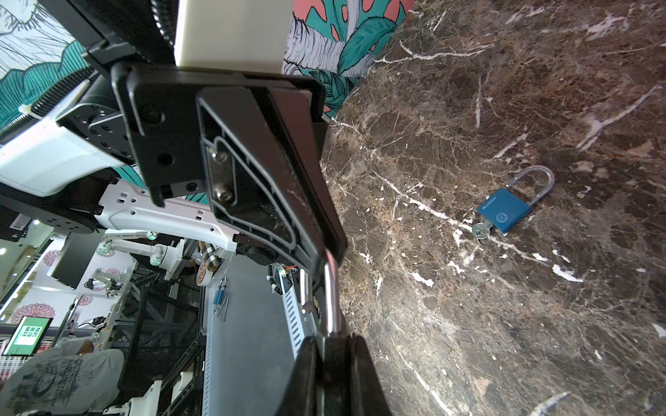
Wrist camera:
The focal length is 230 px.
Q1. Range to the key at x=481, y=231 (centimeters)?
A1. 27.1cm

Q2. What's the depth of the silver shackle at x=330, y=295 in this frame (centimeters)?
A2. 8.2cm

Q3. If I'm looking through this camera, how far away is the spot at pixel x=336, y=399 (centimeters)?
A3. 6.2cm

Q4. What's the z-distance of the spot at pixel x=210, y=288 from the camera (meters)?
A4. 0.830m

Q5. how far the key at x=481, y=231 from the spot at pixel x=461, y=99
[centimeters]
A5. 20.4cm

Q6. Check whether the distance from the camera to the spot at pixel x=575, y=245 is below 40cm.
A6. yes

